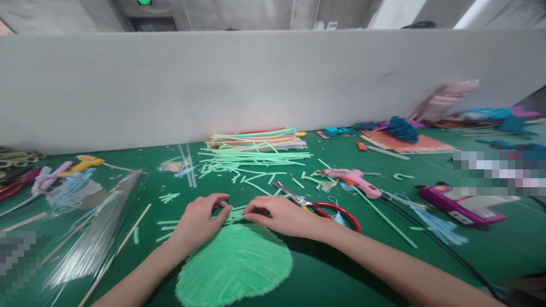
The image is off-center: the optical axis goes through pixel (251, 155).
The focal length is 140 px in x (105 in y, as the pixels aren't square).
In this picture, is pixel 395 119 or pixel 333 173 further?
pixel 395 119

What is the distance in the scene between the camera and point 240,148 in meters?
0.455

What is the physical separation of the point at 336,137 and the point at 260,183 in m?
0.445

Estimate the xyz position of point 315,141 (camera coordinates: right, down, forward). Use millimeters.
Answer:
(260, -74, 553)

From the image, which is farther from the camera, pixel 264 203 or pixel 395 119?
pixel 395 119

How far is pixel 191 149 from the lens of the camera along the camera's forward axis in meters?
0.530

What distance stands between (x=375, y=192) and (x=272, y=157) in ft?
0.900

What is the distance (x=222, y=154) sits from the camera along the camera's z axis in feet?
1.421

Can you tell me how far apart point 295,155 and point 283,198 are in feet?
0.824

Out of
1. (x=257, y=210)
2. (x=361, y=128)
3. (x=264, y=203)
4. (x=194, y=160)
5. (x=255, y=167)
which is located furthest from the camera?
(x=361, y=128)

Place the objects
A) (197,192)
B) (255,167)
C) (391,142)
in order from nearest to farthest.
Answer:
(197,192)
(255,167)
(391,142)

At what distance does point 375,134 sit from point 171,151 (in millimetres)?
846

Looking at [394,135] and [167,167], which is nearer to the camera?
[167,167]

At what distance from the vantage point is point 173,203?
0.331 meters

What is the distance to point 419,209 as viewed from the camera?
29.4 cm

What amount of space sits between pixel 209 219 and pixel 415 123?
0.932 m

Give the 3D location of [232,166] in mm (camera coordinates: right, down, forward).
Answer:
(-61, 46, 430)

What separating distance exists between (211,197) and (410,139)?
2.447 ft

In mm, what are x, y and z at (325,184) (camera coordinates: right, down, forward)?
(196, 102, 358)

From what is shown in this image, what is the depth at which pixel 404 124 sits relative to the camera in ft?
1.741

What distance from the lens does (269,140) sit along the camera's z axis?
47.9cm

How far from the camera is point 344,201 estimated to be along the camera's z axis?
318 millimetres

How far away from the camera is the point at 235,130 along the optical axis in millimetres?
1133
